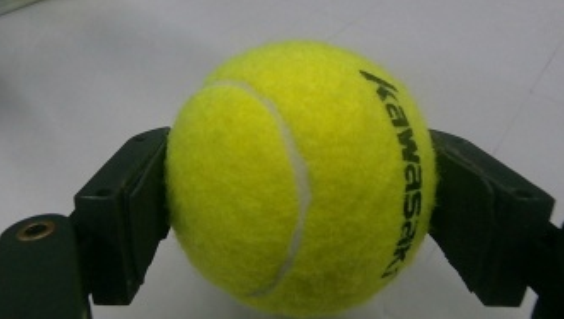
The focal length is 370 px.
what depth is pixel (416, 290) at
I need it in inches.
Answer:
roughly 5.5 inches
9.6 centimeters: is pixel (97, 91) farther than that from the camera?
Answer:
yep
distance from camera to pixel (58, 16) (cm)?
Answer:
roughly 26.4 centimeters
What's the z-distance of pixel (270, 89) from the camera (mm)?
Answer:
roughly 60 millimeters
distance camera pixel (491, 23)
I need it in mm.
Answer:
roughly 269 millimeters
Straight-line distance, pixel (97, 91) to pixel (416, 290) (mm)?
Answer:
roughly 191 millimeters
